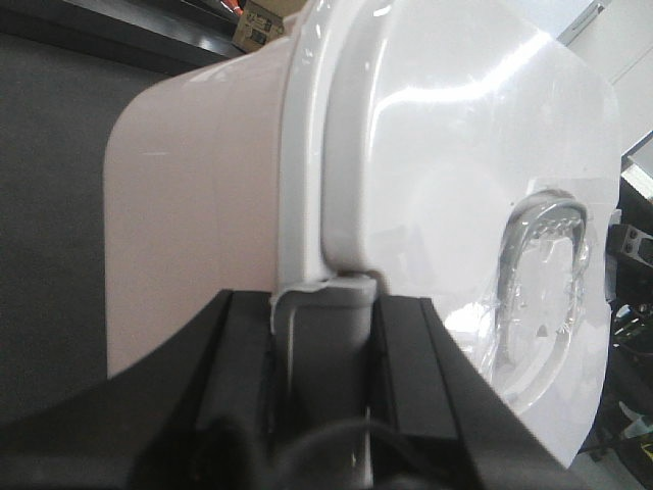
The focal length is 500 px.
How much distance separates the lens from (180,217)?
0.516 ft

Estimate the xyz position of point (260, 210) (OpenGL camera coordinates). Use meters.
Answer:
(-0.015, 0.003, -0.132)

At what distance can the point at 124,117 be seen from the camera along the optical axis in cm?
17.9

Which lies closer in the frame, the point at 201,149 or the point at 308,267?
the point at 308,267

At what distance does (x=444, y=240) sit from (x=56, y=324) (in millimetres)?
379

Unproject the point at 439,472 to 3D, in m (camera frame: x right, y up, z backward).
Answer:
(0.017, -0.034, -0.069)

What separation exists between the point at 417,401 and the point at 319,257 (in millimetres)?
47

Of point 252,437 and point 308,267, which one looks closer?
point 252,437

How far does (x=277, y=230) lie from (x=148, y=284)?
0.213ft

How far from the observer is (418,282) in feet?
0.483

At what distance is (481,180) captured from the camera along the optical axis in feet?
0.584

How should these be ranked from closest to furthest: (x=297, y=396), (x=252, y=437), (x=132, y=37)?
(x=252, y=437), (x=297, y=396), (x=132, y=37)

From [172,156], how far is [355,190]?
68 mm

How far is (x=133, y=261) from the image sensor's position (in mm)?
171

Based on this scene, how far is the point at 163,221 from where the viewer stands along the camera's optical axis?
0.162 m

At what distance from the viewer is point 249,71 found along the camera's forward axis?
14.4 cm

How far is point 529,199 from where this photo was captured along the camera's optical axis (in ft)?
0.693

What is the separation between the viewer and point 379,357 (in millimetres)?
98

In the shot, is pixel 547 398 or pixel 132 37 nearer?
pixel 547 398

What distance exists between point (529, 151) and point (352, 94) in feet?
0.361

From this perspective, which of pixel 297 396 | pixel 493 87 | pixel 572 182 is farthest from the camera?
pixel 572 182

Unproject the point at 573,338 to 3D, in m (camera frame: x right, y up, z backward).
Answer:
(0.130, -0.059, -0.259)

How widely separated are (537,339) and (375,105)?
15.3 cm
